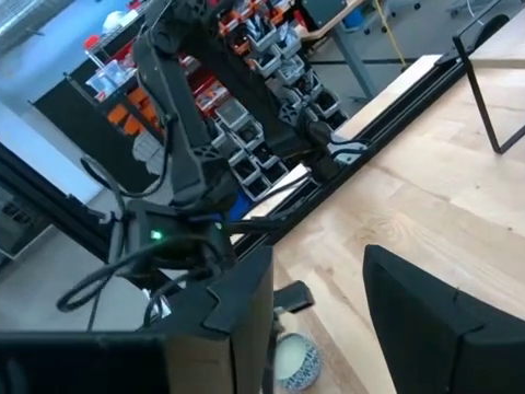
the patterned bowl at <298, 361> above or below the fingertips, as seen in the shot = below
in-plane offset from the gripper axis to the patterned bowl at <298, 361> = 0.005 m right; 0.255 m down
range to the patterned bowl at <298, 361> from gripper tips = 0.332 m
